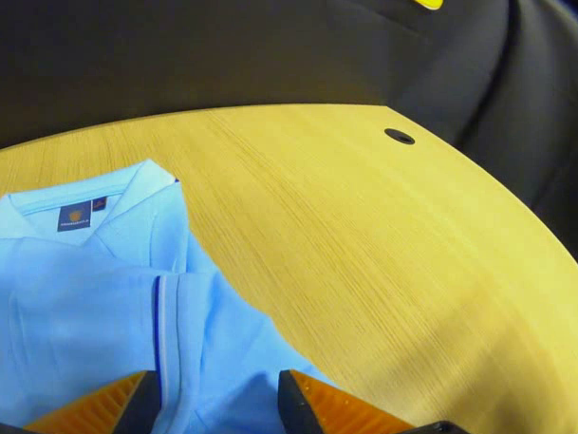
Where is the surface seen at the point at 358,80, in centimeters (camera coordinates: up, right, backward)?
(26.5, 13.2, -47.1)

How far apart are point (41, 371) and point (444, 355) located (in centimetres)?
26.5

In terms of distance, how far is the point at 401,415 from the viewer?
143mm

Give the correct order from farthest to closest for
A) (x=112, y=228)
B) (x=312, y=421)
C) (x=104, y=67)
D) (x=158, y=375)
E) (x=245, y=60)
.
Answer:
(x=245, y=60) > (x=104, y=67) > (x=112, y=228) > (x=158, y=375) > (x=312, y=421)

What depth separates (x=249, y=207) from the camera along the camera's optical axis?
259 millimetres

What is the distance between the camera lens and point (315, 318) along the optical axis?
184mm

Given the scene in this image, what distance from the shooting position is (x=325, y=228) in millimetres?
256

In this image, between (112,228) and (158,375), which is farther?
(112,228)

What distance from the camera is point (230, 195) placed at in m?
0.267

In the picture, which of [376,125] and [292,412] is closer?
[292,412]

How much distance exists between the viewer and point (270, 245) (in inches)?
8.97

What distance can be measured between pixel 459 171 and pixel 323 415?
44.4cm

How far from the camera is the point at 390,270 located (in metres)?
0.235

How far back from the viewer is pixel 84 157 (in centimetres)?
27.1

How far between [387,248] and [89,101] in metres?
0.365

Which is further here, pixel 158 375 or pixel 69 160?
pixel 69 160

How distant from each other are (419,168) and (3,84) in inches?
20.61

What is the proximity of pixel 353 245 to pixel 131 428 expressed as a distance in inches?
8.36

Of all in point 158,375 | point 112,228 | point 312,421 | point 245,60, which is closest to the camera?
point 312,421

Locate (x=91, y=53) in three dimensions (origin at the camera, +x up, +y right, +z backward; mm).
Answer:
(210, -194, -231)

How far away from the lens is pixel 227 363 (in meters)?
0.140

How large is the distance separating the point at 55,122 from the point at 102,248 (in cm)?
24.6

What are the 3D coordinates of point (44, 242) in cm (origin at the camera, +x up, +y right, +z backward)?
(-1.7, -16.4, -15.6)
